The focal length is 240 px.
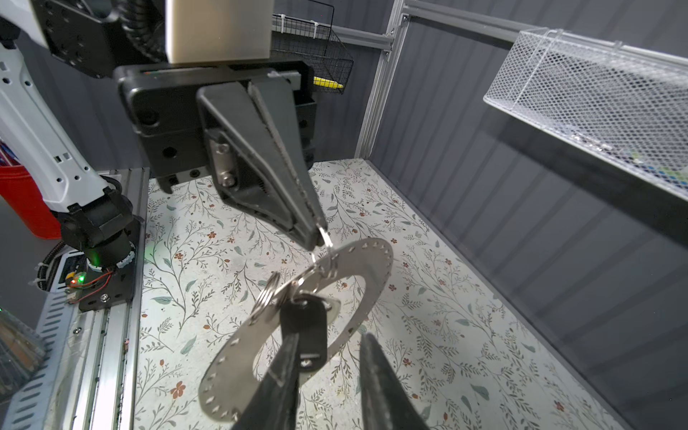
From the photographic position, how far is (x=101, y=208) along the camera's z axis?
383mm

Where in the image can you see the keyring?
(368, 261)

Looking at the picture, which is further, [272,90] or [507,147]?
[507,147]

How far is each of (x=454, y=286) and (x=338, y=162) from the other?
0.547 metres

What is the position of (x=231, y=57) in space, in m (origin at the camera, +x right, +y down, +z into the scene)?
(-0.054, -0.077, 0.130)

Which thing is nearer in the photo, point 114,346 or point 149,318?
point 114,346

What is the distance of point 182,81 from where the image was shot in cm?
10.7

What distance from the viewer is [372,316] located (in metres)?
0.481

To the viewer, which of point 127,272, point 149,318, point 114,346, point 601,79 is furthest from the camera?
point 127,272

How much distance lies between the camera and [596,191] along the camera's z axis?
16.97 inches

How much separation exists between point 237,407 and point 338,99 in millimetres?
834

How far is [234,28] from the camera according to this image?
121 mm

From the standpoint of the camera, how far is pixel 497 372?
445 millimetres

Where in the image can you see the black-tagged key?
(303, 327)

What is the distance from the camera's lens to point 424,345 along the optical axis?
0.458 meters

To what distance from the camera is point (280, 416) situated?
6.1 cm

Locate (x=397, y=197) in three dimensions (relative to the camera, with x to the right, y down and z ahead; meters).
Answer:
(0.221, -0.039, 0.809)

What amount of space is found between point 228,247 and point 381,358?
522mm

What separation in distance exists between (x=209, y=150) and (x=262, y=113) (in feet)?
0.116
